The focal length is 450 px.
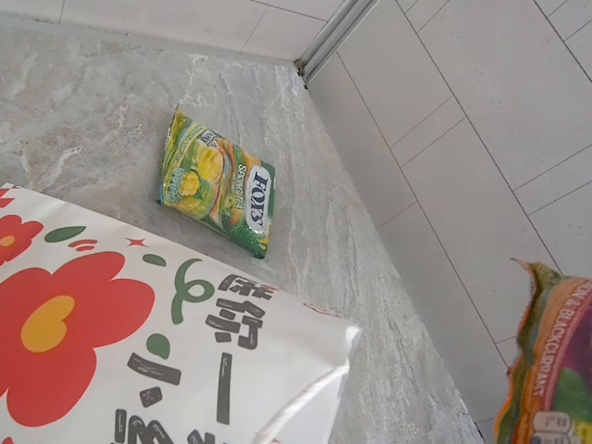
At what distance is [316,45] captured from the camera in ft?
2.832

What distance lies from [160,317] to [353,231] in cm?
53.0

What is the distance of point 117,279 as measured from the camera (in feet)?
0.670

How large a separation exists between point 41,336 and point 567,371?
0.752ft

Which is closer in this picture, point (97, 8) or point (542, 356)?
point (542, 356)

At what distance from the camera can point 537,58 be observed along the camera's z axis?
671mm

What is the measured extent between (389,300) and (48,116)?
50.9cm

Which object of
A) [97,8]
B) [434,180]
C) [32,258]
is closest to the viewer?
[32,258]

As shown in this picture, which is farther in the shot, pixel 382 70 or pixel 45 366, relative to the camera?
pixel 382 70

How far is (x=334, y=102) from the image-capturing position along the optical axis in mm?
878

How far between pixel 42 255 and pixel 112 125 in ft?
1.072

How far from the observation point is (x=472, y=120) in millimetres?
726

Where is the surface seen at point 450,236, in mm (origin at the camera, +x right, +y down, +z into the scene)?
(236, 27, 758)

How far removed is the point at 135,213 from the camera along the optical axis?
0.465m

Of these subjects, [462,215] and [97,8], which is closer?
[97,8]

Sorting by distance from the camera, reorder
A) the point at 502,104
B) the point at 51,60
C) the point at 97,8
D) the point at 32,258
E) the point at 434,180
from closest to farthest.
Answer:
the point at 32,258
the point at 51,60
the point at 97,8
the point at 502,104
the point at 434,180

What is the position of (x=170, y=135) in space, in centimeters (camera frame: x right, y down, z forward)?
(-16.2, -10.0, 55.1)

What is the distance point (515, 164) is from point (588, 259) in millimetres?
148

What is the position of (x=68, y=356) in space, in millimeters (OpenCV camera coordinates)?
(-97, 54, 172)

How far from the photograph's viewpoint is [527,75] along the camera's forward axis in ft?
2.227

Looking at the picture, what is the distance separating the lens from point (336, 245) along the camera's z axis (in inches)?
26.11

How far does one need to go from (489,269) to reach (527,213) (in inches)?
3.63

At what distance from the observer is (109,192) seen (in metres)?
0.457
